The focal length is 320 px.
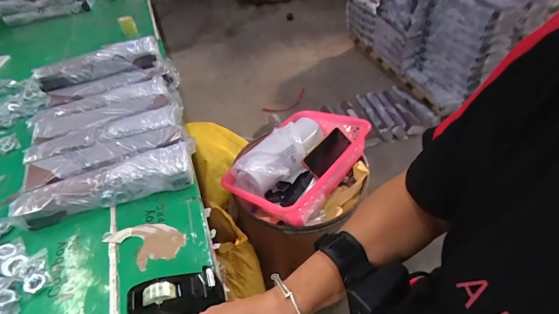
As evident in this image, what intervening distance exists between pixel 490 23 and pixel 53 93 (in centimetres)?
132.2

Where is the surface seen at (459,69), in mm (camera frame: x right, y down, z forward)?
(708, -344, 1274)

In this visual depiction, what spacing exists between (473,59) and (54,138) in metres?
1.38

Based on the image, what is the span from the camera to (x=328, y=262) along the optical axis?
32.7 cm

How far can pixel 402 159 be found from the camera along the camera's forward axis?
1381 mm

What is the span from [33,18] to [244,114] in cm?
97.3

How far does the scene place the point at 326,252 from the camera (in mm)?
335

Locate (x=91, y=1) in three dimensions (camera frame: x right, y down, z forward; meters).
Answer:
(-0.766, -0.632, 1.317)

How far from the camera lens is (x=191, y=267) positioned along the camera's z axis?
0.50m

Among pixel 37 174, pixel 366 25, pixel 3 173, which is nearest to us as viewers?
pixel 37 174

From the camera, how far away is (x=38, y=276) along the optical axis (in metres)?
0.50

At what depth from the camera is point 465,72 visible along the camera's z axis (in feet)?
4.18

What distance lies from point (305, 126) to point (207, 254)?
48.8cm

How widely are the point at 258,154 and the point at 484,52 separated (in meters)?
0.95

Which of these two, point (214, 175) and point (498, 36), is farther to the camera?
point (498, 36)

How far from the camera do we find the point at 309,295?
30.6cm

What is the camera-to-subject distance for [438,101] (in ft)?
4.49

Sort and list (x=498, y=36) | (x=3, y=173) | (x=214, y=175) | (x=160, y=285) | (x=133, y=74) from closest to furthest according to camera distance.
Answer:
(x=160, y=285) < (x=3, y=173) < (x=133, y=74) < (x=214, y=175) < (x=498, y=36)

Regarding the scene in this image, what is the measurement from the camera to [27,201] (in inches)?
22.15

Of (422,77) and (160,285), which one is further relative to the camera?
(422,77)

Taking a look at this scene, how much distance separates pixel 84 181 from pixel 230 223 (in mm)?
331

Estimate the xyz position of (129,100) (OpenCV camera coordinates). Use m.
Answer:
(-0.347, -0.130, 0.750)
